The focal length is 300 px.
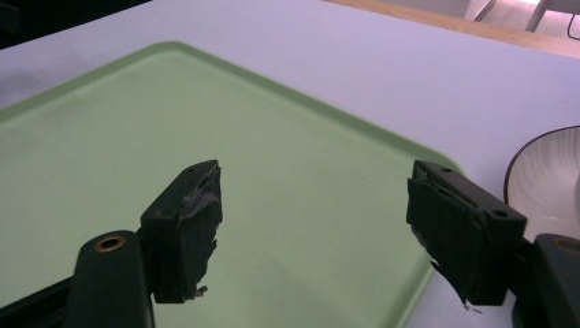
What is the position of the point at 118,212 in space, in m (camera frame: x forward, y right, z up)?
(0.209, -0.121, -0.035)

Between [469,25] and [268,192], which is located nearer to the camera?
[268,192]

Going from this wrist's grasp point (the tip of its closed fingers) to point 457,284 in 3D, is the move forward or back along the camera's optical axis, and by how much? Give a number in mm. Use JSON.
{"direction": "back", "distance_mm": 37}

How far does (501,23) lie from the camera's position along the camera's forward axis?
66.54 inches

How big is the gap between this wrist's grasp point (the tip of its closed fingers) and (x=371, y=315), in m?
0.091

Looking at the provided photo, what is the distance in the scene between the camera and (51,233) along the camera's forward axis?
20.0 cm

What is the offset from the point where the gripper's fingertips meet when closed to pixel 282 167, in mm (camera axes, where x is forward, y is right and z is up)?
(116, -14, 4)

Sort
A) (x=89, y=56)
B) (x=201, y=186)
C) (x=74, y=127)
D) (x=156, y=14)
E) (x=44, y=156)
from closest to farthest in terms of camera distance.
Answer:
(x=201, y=186)
(x=44, y=156)
(x=74, y=127)
(x=89, y=56)
(x=156, y=14)

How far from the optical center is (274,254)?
181mm

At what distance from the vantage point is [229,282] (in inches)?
6.74

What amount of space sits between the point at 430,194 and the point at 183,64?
332 mm

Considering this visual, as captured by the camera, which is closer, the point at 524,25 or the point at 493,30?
the point at 493,30

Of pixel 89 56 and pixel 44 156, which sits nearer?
pixel 44 156

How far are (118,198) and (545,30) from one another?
2.179 metres

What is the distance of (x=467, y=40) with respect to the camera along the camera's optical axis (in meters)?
0.350

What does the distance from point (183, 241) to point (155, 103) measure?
266 mm

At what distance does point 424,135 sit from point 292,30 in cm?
24.2

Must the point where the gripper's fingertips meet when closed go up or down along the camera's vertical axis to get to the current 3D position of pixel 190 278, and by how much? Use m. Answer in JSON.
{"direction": "down", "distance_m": 0.021}

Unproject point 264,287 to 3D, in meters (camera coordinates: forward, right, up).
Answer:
(0.168, -0.014, -0.070)

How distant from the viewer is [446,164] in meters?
0.207

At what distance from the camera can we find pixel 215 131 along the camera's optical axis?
262 millimetres

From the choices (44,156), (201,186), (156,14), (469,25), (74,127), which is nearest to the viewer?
(201,186)

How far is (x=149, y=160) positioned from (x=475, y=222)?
0.773 ft

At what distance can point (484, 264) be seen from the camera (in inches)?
2.67

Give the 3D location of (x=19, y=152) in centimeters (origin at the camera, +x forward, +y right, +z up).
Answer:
(25.9, -23.7, 1.0)

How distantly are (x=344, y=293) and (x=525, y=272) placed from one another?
113 millimetres

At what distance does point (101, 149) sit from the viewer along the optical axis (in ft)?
0.839
